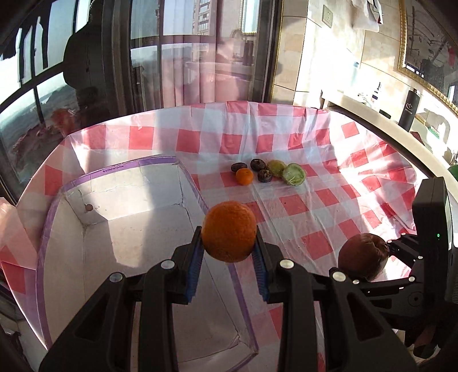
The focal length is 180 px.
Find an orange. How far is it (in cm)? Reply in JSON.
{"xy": [228, 234], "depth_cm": 9.5}
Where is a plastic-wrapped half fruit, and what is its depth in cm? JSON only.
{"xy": [294, 174], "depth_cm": 41.4}
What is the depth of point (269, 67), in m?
0.534
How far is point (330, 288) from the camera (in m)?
0.058
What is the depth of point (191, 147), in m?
0.407
